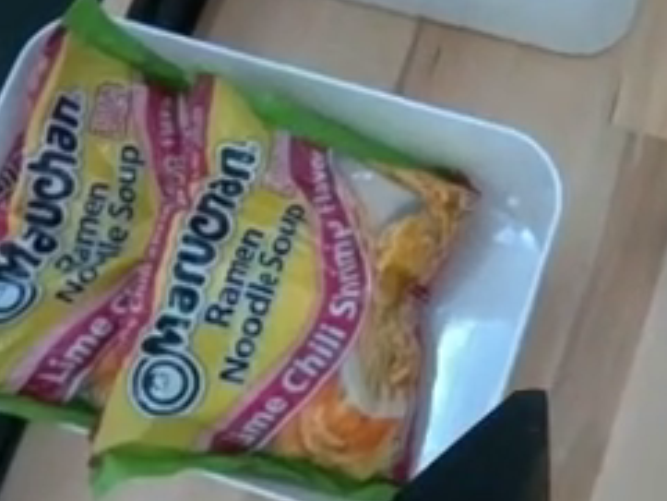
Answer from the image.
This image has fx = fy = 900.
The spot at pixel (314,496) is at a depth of 0.319 metres.
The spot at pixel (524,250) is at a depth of 0.358 metres.
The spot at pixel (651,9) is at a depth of 0.374 metres.
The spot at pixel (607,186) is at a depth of 0.360 metres.
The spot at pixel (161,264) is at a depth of 0.306 metres.
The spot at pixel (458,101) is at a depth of 0.387 metres.
